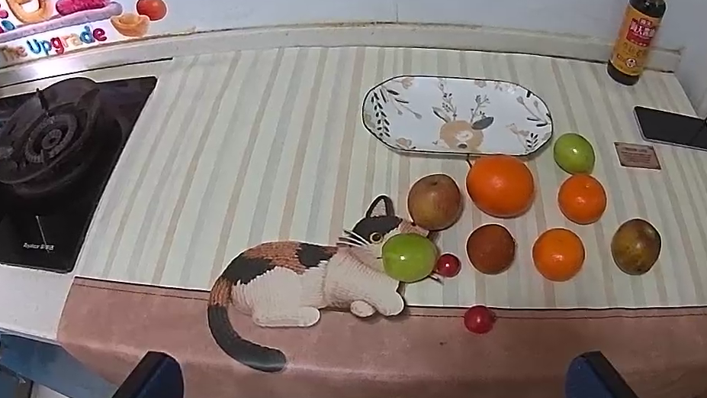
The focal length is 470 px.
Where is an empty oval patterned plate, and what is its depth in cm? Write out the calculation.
Location: (406, 138)
Edge pixels: (361, 111), (554, 121)
Size in pixels = sqrt((554 - 361)**2 + (121 - 111)**2) = 193 px
True size ~ 28.6 cm
Depth = focal length * true size / size in pixels = 470 * 28.6 / 193 = 69.6 cm
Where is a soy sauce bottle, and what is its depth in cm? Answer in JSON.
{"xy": [637, 24], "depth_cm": 62.7}
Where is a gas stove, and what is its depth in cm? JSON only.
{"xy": [10, 165], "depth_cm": 63.0}
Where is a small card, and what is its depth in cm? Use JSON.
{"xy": [637, 155], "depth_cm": 63.8}
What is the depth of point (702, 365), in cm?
46.4
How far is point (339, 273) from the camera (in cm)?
55.1
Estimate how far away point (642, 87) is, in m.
0.73
